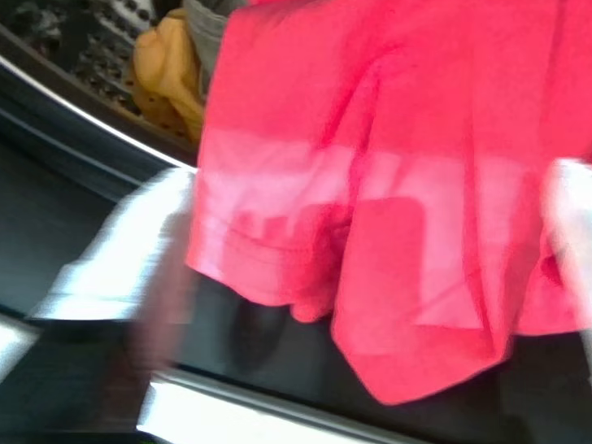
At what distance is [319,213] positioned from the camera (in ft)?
0.521

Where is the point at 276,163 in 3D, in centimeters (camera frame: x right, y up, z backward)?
(-0.6, 1.8, -15.9)

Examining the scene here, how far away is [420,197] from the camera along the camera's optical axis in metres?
0.149

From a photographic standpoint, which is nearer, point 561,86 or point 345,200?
point 561,86

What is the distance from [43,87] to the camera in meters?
0.223

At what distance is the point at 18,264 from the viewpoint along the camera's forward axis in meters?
0.249

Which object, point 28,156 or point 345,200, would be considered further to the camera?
point 28,156

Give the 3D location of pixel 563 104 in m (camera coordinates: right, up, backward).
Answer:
(0.069, 0.031, -0.131)

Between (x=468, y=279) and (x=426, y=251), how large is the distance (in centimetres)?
1.4

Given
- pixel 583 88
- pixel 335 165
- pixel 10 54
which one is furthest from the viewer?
pixel 10 54

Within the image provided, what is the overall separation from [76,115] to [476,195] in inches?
6.72

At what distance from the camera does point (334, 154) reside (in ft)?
0.508

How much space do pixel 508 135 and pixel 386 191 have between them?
3.7 centimetres

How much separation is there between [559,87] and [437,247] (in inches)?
2.11

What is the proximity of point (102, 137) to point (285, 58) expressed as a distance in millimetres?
112

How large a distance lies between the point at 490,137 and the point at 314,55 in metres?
0.055

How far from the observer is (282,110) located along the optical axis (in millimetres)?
156

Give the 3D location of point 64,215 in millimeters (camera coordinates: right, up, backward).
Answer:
(-104, 4, -245)

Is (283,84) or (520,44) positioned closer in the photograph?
(520,44)

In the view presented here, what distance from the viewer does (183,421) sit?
0.275 m

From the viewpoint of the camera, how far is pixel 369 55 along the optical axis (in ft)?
0.494

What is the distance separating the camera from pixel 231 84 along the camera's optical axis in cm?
16.0

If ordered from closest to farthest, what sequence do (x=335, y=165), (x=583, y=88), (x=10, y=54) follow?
(x=583, y=88)
(x=335, y=165)
(x=10, y=54)
